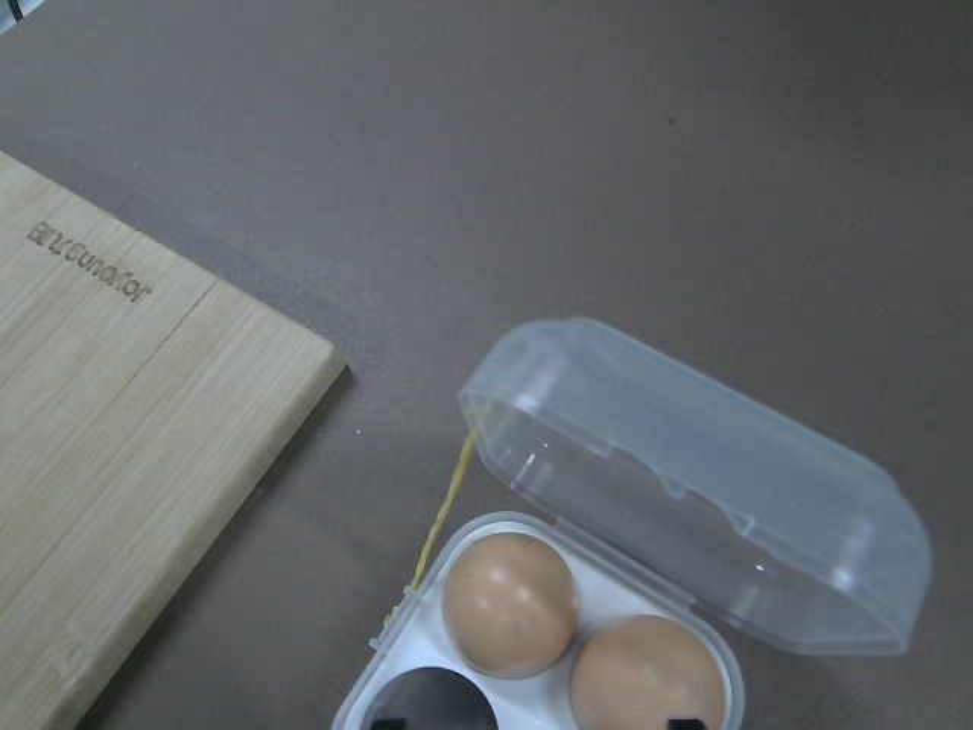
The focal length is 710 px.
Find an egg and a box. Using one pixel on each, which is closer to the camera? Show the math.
Egg: pixel (508, 592), depth ≈ 20.1 cm
Box: pixel (630, 422), depth ≈ 13.5 cm
Comparison: 13.5 < 20.1
Closer: box
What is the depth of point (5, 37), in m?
0.40
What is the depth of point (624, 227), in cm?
31.9
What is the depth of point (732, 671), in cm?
23.7
